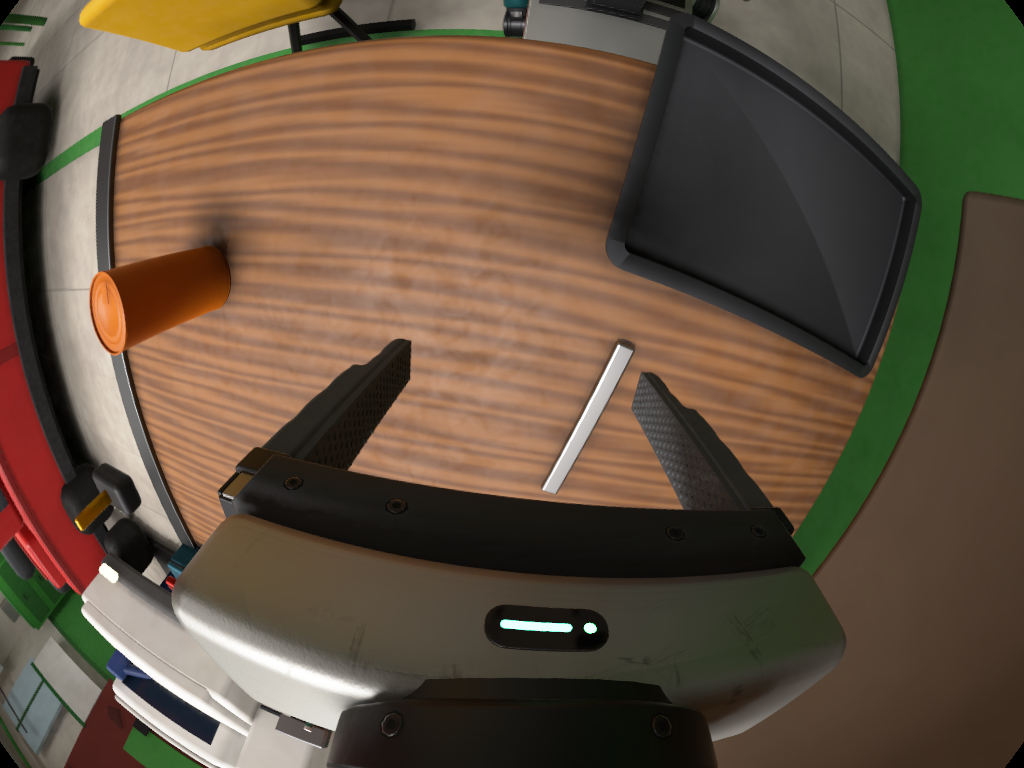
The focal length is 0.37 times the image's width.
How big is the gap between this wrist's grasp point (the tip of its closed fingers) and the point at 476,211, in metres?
0.230

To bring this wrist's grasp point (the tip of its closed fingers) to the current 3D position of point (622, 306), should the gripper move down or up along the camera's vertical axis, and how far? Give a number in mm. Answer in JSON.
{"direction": "up", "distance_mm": 79}

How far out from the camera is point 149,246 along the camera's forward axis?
14.20 inches

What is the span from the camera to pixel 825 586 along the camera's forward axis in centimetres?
41.3

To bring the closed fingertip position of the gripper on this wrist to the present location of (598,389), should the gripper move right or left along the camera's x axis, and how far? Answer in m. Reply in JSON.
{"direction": "right", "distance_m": 0.090}

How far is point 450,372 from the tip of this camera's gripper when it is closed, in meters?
0.235

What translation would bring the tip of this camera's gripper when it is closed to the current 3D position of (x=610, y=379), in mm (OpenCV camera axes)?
(103, 0, 205)

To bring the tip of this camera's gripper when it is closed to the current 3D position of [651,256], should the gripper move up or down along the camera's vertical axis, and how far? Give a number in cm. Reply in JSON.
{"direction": "up", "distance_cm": 12.9}

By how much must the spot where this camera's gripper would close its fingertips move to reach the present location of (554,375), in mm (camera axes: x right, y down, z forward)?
(41, -5, 218)

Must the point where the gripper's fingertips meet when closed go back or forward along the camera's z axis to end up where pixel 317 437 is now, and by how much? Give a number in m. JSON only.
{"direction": "back", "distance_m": 0.103}

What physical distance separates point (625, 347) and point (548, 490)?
0.694ft

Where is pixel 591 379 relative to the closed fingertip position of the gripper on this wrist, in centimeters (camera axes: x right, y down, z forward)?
(8.4, 0.0, 21.8)

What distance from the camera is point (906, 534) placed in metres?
0.284

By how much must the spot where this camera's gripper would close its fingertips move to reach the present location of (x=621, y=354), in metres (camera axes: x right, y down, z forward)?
(0.113, -0.027, 0.192)

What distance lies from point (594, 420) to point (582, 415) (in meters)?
0.016

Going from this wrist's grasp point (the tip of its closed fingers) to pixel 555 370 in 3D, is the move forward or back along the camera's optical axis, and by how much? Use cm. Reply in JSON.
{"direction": "forward", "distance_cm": 21.6}

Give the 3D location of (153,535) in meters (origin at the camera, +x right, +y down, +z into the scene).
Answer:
(-3.271, 1.382, 2.117)

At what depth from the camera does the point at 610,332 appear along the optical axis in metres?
0.403

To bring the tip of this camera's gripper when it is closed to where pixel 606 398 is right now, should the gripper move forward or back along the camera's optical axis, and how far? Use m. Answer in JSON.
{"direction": "forward", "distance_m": 0.214}

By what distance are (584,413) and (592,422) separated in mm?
16
